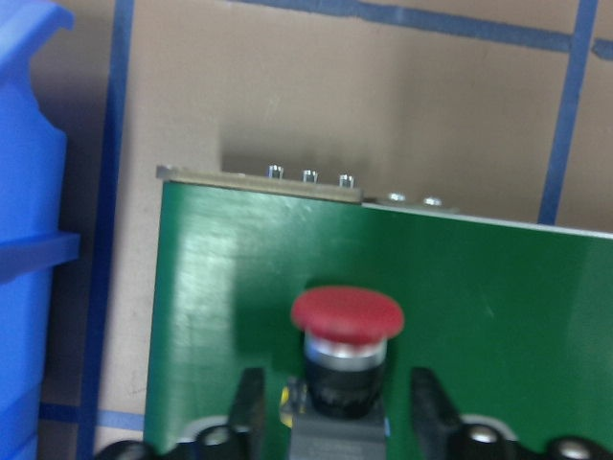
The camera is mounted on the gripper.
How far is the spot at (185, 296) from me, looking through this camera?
17.8 cm
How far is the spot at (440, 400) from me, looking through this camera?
12.2 cm
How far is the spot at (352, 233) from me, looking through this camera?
17.6 cm
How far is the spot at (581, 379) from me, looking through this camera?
18.5 cm
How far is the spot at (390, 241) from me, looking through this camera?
17.7 cm
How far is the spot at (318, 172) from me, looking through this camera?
24.1 cm
